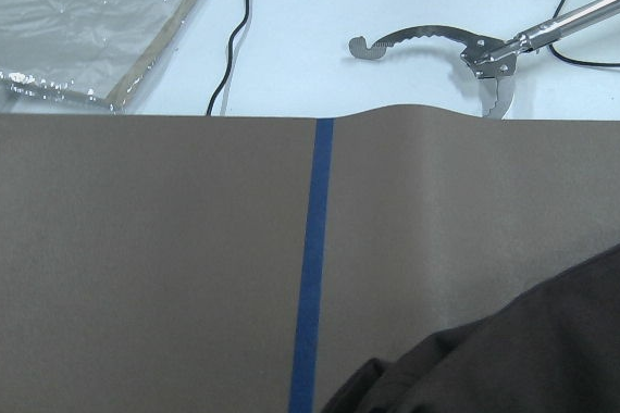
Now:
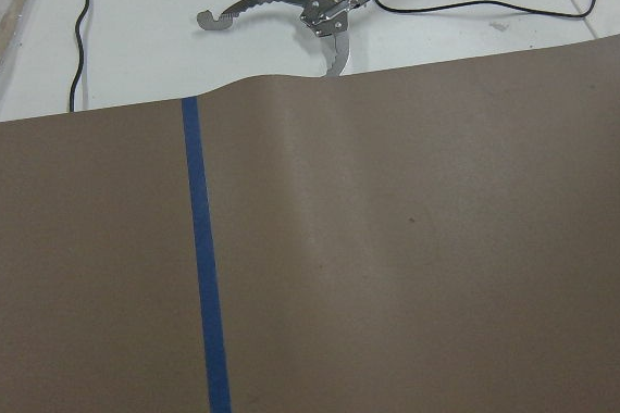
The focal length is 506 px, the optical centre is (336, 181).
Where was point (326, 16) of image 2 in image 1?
[491, 57]
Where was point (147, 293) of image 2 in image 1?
[232, 335]
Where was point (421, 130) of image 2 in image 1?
[607, 202]
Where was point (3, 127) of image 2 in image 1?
[133, 119]
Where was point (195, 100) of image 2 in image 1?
[331, 122]
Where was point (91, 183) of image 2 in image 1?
[203, 193]
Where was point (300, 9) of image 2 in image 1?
[462, 46]
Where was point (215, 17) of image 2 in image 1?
[368, 45]
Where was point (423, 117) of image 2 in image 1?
[612, 186]
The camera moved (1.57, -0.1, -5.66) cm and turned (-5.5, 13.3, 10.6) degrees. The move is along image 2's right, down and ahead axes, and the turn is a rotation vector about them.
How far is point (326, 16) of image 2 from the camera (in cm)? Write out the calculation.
In image 1: (491, 57)
Lens distortion: small
Without the rotation = (491, 57) rotated by (5.5, -13.3, -10.6) degrees = (343, -6)
Disparity in y = -6 - 16 = -22 px
Pixels from centre = -6 - 181 = -187 px
Depth = (focal length × move down - pixels from centre × move ahead) / disparity = (506 × (-0.1) - (-187) × (-5.66)) / (-22) = (-50.6 - 1058.42) / (-22) = -1109.02 / (-22) = 50.4 cm
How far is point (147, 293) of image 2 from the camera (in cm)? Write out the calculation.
In image 1: (232, 335)
Lens distortion: small
Without the rotation = (232, 335) rotated by (5.5, -13.3, -10.6) degrees = (135, 320)
Disparity in y = 320 - 293 = 27 px
Pixels from centre = 320 - 181 = 139 px
Depth = (focal length × move down - pixels from centre × move ahead) / disparity = (506 × (-0.1) - 139 × (-5.66)) / 27 = (-50.6 - (-786.74)) / 27 = 736.14 / 27 = 27.3 cm
